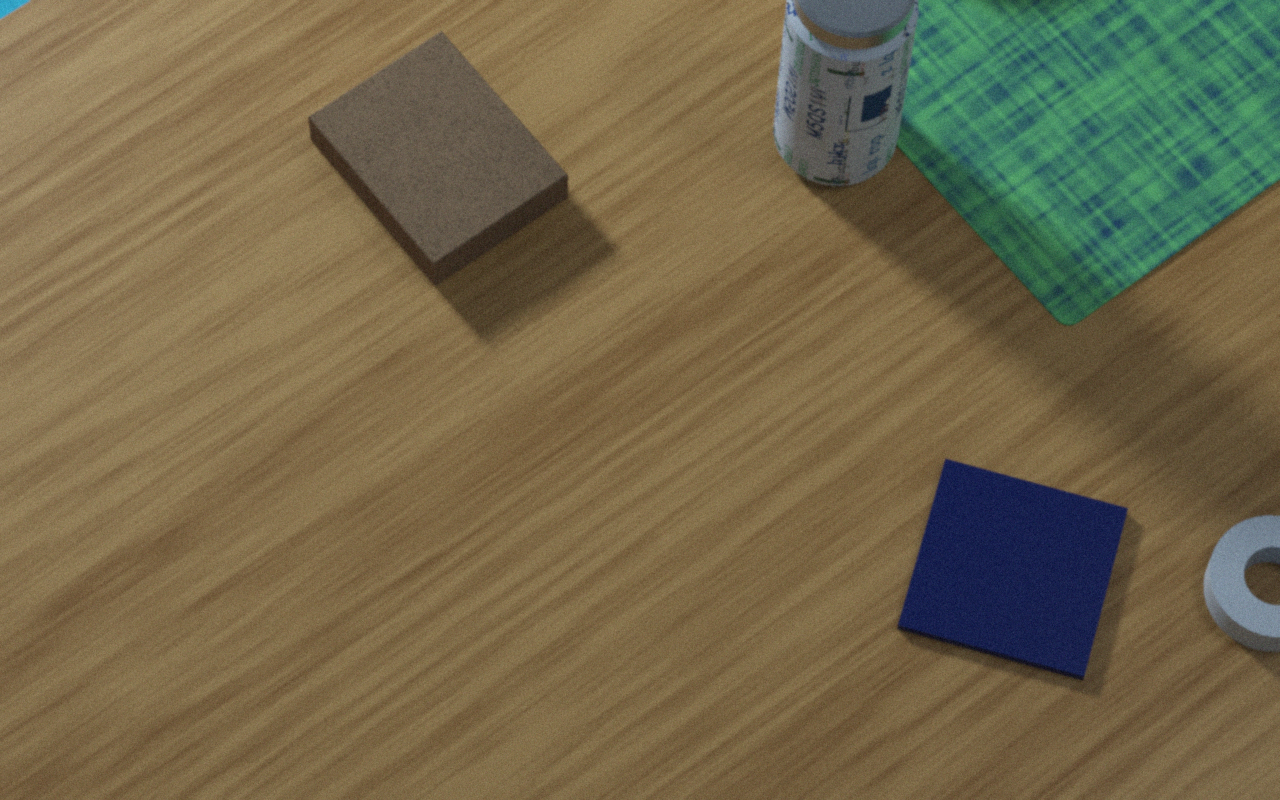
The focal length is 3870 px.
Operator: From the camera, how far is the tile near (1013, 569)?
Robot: Around 6.4 feet.
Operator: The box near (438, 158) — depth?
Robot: Maybe 6.6 feet.
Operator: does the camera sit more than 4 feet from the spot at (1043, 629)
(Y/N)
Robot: Y
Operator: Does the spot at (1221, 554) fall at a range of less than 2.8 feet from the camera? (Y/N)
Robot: N
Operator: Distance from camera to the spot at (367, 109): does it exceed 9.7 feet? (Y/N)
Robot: N
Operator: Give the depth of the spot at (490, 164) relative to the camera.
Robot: It's 6.6 feet away.
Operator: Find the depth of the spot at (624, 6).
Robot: Roughly 6.9 feet.
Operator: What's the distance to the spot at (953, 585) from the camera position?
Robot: Roughly 6.4 feet.
